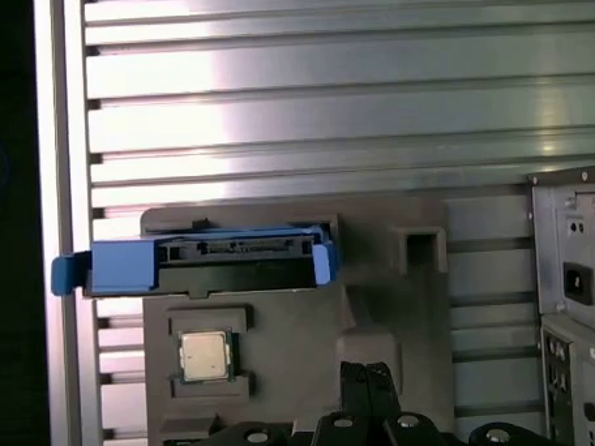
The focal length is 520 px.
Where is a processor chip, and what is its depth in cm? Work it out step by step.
Pixel: (202, 351)
Edges: (181, 358), (230, 354)
Apparent size = √((230 − 181)² + (358 − 354)²) = 49 px
Real size ≈ 3.3 cm
Depth = focal length × real size ÷ apparent size = 520 × 3.3 ÷ 49 = 35.0 cm
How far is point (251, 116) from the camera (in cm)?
37.6
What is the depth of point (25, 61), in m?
1.200
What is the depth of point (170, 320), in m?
0.353
